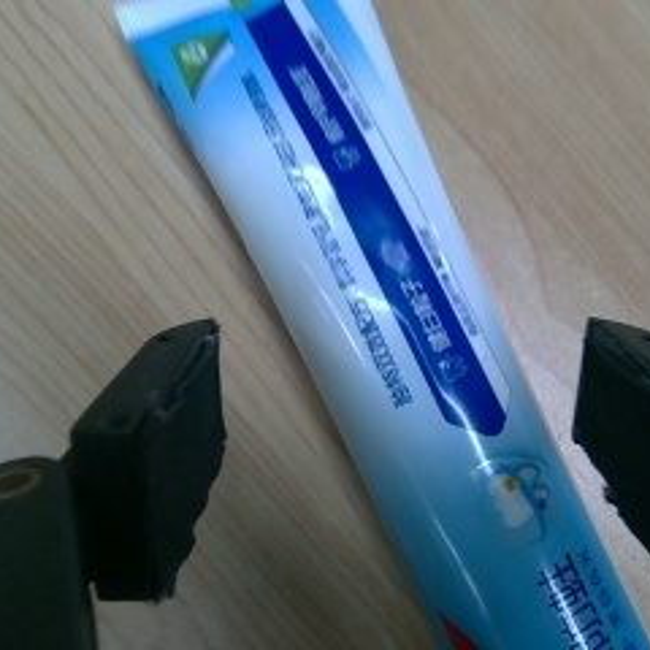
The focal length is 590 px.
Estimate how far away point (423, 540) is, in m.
0.109
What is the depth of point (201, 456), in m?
0.084
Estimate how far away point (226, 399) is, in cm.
13.8
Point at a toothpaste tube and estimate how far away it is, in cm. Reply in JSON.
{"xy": [272, 74], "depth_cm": 13.3}
